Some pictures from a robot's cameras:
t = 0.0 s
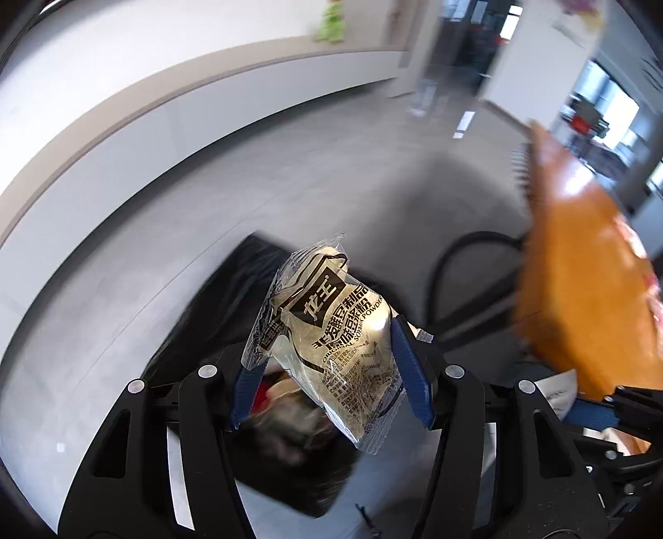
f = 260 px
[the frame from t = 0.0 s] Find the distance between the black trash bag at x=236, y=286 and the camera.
Roughly 0.402 metres.
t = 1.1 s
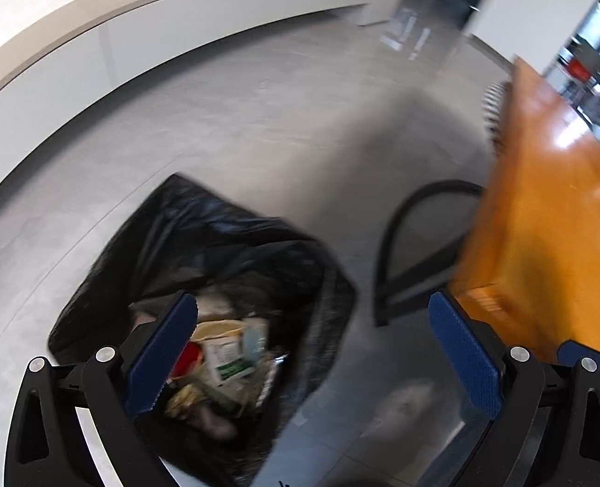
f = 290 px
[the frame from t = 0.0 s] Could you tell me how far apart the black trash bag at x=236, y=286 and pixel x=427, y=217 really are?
Looks like 0.632 metres.
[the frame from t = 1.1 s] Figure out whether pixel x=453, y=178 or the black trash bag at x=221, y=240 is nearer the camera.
The black trash bag at x=221, y=240 is closer to the camera.
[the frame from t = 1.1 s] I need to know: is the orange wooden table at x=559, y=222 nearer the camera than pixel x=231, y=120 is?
yes
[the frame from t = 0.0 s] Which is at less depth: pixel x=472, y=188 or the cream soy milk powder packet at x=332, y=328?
The cream soy milk powder packet at x=332, y=328 is in front.
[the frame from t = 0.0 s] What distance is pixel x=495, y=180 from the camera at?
1.024 metres from the camera.
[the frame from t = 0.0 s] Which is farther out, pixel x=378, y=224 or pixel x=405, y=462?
Farther: pixel x=378, y=224
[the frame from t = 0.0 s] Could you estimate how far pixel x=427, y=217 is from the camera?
Roughly 0.786 metres from the viewpoint.
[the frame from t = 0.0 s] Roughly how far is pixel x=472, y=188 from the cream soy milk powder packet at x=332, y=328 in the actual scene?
Around 1.099 metres, point to point.
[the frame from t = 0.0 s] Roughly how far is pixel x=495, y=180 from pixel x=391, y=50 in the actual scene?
About 0.814 metres apart.
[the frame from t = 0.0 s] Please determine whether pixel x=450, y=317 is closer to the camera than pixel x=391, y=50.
yes
